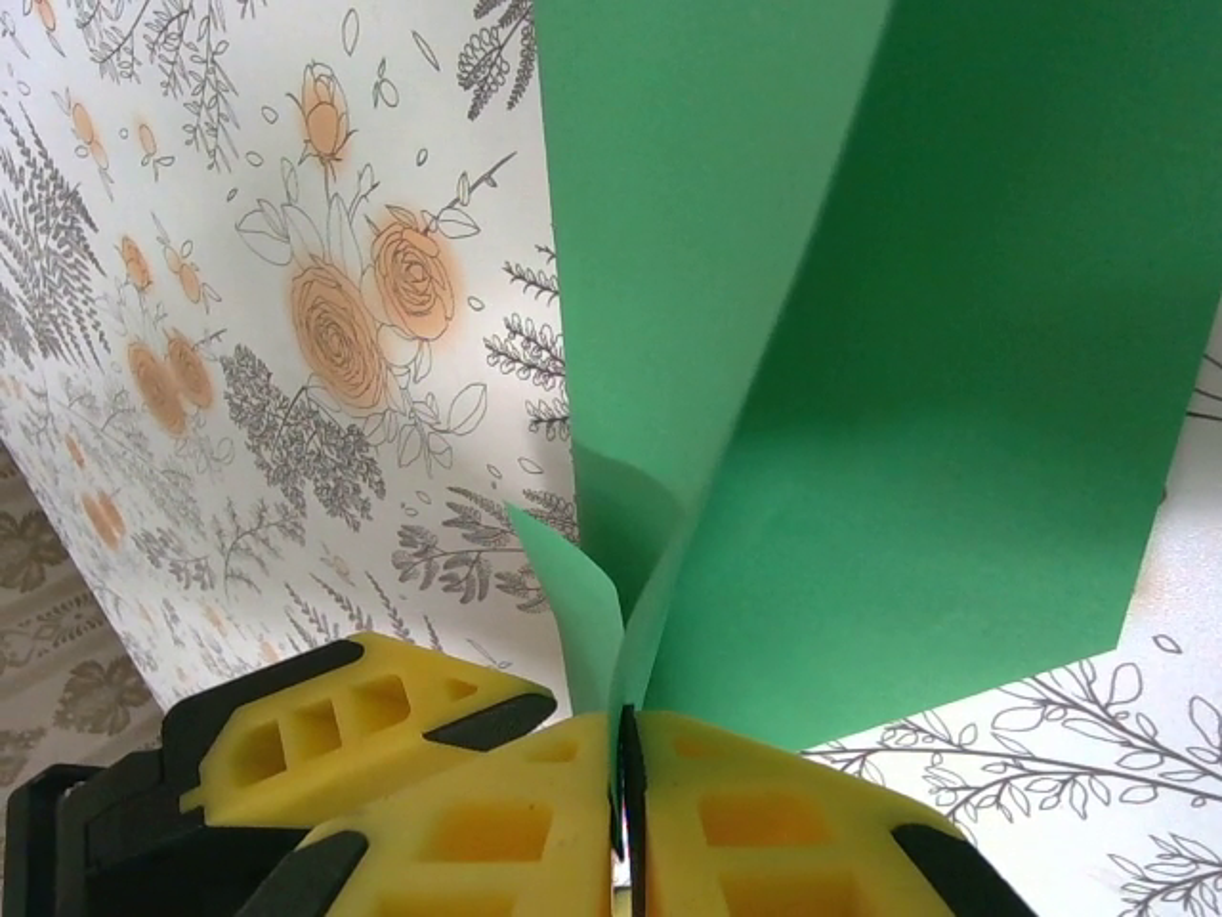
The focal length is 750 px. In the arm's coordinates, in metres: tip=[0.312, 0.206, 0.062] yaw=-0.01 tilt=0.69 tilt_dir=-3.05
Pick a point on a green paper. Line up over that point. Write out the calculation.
Green paper: pixel (948, 266)
Where the gripper would land: (789, 573)
Error right in the image: about 0.015 m
Error up in the image: about 0.052 m
Image right, in the arm's axes = (cos(yaw), sin(yaw)) = (cos(-0.01), sin(-0.01)) = (1.000, -0.010)
Image up, in the arm's axes = (-sin(yaw), cos(yaw)) = (0.010, 1.000)
Move = error right * image right + error up * image up = 0.015 * (1.000, -0.010) + 0.052 * (0.010, 1.000) = (0.016, 0.052) m
Goal = tip + move = (0.312, 0.206) + (0.016, 0.052) = (0.328, 0.258) m
Distance to move = sqrt(0.016^2 + 0.052^2) = 0.054 m
Lined up already (within 0.02 m)? 0.054 >= 0.02, so no
